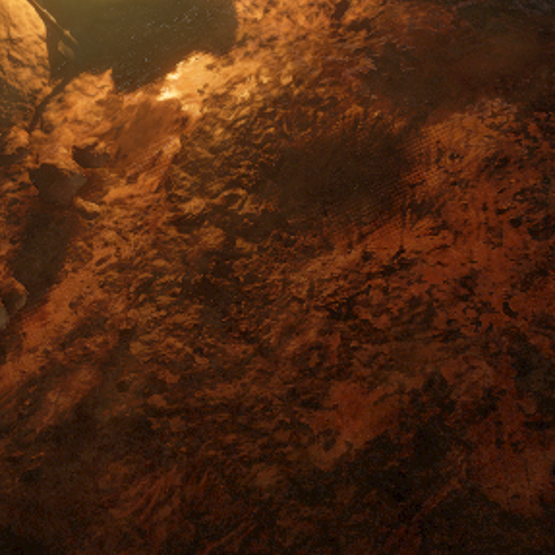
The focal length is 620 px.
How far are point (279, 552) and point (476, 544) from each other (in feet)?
2.29

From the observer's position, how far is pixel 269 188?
11.9 ft

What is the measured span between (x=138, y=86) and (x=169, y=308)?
1.89 m

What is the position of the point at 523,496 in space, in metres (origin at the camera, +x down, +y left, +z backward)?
(0.75, -0.85, -2.50)

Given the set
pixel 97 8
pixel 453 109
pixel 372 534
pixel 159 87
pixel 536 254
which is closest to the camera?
pixel 372 534

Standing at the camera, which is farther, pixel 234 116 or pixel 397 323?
pixel 234 116

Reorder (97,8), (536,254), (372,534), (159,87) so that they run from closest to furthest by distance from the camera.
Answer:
(372,534)
(536,254)
(159,87)
(97,8)

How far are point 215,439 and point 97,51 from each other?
3365 mm

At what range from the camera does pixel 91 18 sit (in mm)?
5078

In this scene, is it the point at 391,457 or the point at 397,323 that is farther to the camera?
the point at 397,323

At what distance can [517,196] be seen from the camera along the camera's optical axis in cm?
335

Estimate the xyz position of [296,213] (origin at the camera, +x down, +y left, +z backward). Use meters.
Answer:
(-0.39, -0.09, -3.56)

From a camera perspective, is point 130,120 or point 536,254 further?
point 130,120

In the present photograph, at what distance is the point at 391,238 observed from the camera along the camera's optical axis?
3.39m

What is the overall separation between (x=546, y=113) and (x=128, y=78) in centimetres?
280

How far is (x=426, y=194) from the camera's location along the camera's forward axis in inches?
137

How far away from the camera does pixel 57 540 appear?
2643mm

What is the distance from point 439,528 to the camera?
2.53 metres

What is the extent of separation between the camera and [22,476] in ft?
9.29

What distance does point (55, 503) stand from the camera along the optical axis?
2.72 meters

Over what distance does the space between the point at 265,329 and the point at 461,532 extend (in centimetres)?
118

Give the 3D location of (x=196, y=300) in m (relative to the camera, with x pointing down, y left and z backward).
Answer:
(0.10, 0.46, -3.39)

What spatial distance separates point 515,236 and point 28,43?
3719 millimetres
